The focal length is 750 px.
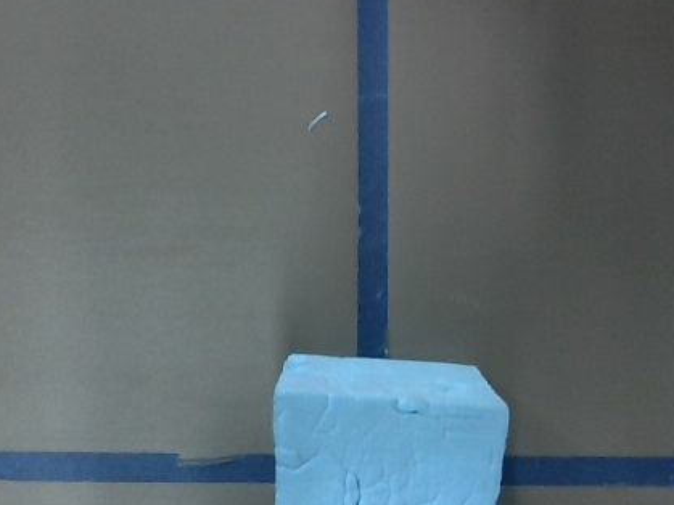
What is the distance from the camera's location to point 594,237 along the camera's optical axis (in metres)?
0.239

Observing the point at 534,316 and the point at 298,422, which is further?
the point at 534,316

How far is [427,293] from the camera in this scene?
0.241 m

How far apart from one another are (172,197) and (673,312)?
0.541 ft

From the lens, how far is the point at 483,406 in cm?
18.6

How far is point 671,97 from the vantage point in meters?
0.237

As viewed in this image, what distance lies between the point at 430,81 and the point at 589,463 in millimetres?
134

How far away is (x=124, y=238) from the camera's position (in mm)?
242

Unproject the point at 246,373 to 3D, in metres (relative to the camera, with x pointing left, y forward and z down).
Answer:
(0.029, 0.243, 0.040)

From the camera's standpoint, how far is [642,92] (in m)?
0.237

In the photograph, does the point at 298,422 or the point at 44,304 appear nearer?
the point at 298,422

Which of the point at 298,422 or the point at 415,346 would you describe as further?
the point at 415,346

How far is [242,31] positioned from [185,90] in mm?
26

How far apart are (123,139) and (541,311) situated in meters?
0.146

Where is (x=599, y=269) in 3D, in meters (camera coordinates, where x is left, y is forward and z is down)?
(-0.084, 0.239, 0.005)

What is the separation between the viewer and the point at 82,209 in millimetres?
242

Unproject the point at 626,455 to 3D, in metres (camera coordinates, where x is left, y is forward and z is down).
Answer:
(-0.094, 0.242, 0.066)

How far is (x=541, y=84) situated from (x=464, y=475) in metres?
0.125

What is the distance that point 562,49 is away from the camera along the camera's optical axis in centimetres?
23.7

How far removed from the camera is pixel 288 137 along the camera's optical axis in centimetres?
23.9

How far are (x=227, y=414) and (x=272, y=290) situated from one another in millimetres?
44
